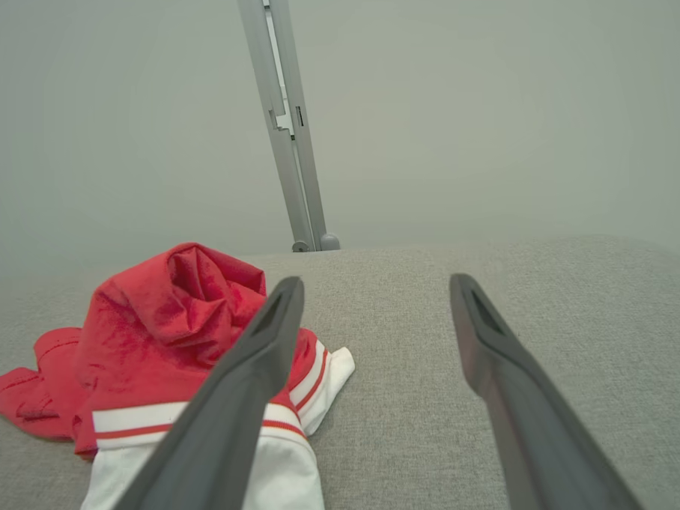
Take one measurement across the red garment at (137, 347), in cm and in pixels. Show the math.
Physical span ≈ 18.7 cm
Edges: (37, 435), (239, 260)
Span in the image = √((239 − 37)² + (435 − 260)²) = 267 px
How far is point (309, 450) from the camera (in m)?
0.194
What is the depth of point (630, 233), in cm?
74.5
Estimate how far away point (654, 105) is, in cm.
62.7
